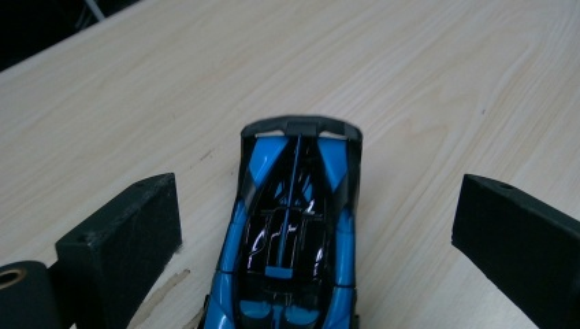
distance from camera to the spot at (519, 159) = 18 centimetres
the blue toy car at (290, 232)/the spot at (516, 283) farther from lens = The blue toy car at (290, 232)
depth at the spot at (453, 111) = 20 centimetres
